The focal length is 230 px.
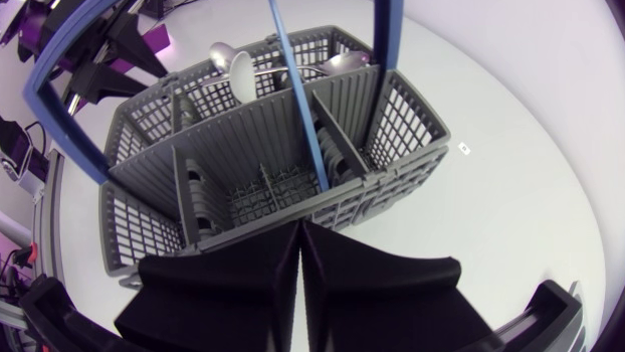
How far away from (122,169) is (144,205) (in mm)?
45

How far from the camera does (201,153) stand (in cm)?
16.1

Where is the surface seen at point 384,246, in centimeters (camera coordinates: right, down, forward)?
(6.9, 6.8, 20.3)

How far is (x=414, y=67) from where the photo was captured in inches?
13.05

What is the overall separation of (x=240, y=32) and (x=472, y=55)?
523mm

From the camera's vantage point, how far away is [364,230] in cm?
21.2

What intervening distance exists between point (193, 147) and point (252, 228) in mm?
89

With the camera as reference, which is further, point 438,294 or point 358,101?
point 358,101

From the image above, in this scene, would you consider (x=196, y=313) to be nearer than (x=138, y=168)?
Yes

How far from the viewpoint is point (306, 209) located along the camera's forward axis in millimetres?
111

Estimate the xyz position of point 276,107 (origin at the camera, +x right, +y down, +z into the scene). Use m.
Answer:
(-0.025, -0.049, 0.157)

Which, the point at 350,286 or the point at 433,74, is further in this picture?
the point at 433,74

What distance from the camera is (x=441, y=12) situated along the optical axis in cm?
36.4

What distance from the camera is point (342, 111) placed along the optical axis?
179mm

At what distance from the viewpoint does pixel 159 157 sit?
14.2 cm

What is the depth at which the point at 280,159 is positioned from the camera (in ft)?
0.689

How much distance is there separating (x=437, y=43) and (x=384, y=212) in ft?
1.351
